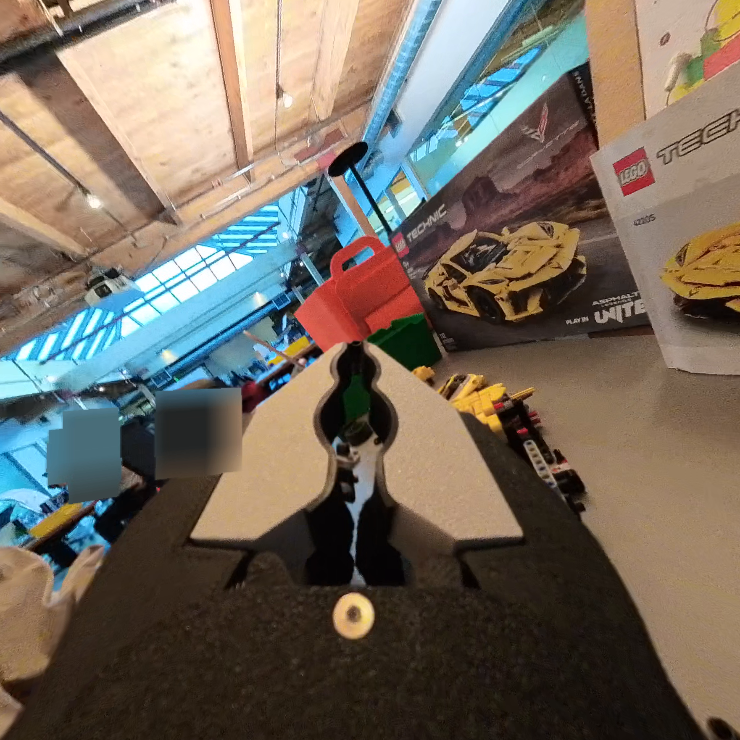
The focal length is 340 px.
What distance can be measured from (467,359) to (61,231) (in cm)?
547.4

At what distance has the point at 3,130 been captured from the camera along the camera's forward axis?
2680 millimetres

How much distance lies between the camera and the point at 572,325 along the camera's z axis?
1.482 feet

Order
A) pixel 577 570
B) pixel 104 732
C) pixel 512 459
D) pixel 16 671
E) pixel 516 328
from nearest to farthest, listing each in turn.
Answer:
pixel 104 732 < pixel 577 570 < pixel 512 459 < pixel 16 671 < pixel 516 328

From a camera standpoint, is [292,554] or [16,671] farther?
[16,671]

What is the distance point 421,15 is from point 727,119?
431.0 cm

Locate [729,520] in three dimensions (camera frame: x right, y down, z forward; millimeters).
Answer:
(186, 78, 178)

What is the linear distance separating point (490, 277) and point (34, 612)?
2.173 ft

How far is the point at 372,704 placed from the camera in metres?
0.04

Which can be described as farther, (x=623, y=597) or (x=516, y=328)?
(x=516, y=328)

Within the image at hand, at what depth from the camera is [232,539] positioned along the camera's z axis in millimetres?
62

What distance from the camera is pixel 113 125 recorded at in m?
2.88

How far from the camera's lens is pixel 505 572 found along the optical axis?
0.190ft

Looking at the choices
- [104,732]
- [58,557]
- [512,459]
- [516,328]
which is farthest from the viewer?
[58,557]

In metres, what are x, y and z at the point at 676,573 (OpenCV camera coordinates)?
(0.153, 0.102, 0.169)

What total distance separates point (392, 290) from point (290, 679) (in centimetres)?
91.2

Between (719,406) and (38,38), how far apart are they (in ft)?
10.83

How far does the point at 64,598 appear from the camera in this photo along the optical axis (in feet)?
1.09

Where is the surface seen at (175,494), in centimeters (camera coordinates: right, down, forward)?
(-4.2, 2.7, 7.0)

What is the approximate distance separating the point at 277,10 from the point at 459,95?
256.1 centimetres

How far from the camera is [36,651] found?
29.9cm

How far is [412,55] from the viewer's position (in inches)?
144.20
